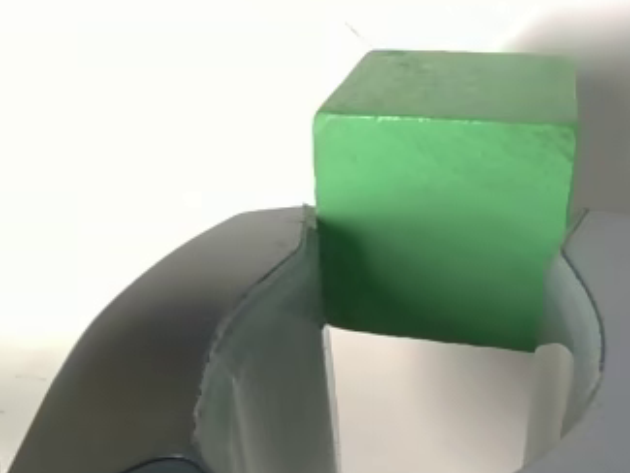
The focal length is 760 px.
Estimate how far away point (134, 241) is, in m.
0.263
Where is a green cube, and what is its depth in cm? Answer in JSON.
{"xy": [444, 150], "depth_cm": 10.3}
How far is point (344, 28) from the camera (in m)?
0.211
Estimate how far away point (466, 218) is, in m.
0.107
